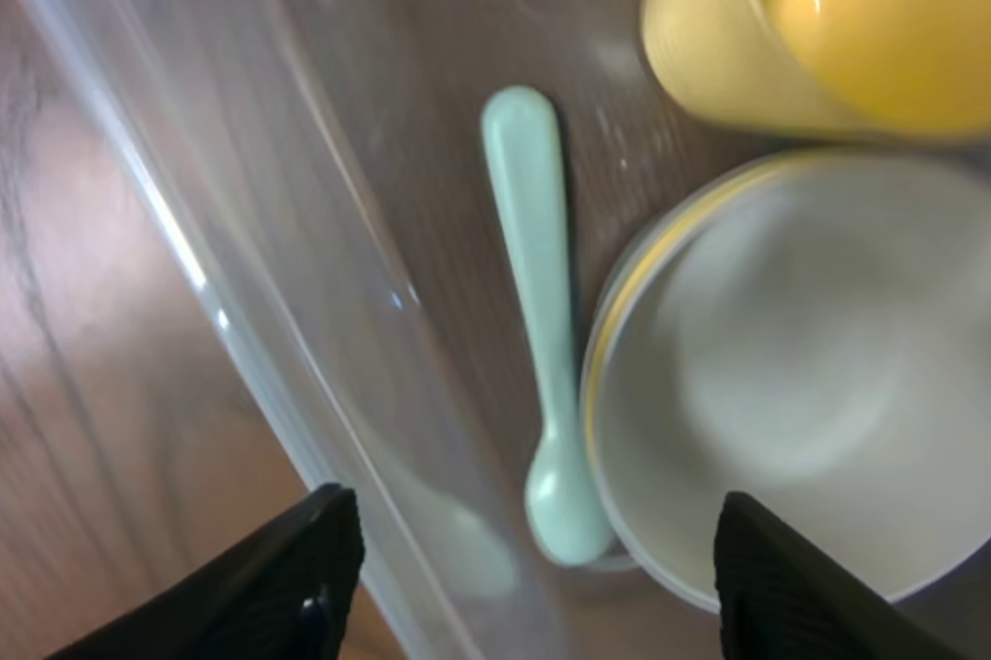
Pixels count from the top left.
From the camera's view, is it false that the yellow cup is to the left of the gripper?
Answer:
Yes
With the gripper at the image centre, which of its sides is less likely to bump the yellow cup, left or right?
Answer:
Left
